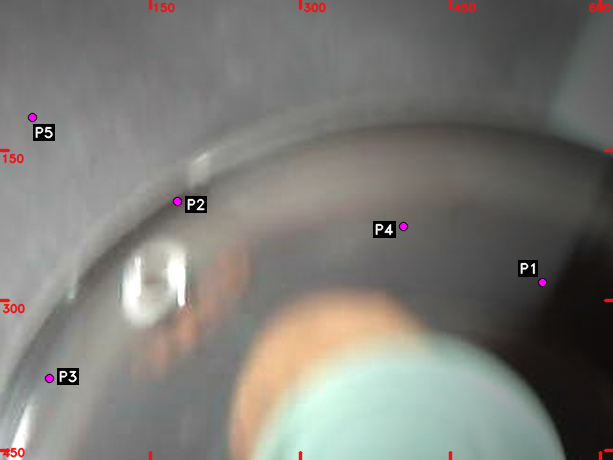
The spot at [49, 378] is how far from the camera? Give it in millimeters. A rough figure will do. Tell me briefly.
Maybe 168 millimetres.
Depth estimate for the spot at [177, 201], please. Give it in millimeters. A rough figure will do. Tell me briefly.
171 millimetres from the camera.
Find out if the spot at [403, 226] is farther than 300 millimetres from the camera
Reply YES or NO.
NO
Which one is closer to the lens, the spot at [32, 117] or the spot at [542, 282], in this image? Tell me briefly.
Should be the spot at [542, 282].
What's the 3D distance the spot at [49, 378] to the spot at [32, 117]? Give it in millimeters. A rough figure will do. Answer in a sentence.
My estimate is 218 millimetres.
